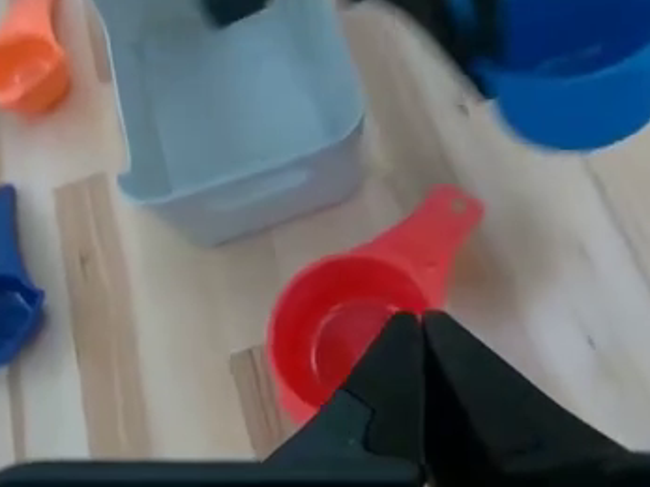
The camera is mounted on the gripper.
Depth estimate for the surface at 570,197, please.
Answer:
365 mm.
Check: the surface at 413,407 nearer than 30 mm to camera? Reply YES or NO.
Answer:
NO.
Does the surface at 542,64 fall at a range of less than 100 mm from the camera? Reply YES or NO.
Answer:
NO.
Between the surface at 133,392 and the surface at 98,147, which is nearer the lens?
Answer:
The surface at 133,392.
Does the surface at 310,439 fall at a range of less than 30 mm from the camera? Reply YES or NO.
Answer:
NO.
